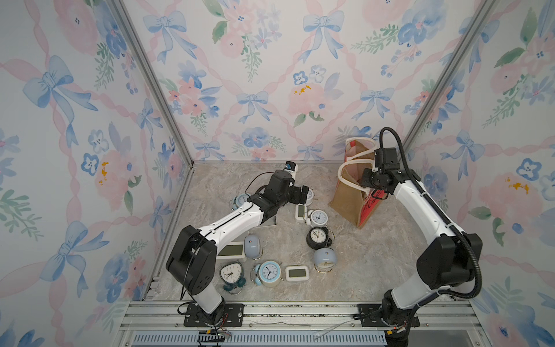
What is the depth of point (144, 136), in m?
0.875
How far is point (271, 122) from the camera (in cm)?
107.9
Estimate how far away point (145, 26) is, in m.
0.761
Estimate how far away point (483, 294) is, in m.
0.729
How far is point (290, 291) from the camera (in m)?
0.812
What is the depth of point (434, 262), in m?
0.463
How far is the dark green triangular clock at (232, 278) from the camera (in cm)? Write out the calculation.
Edge pixels: (230, 261), (234, 294)
Actual span ≈ 12.0 cm
Apparent span = √((234 − 230)² + (294 − 261)²) = 33 px
Focal length ≈ 220 px
Distance from the camera = focal length × actual span / apparent span = 220 × 12.0 / 33 = 80.0 cm
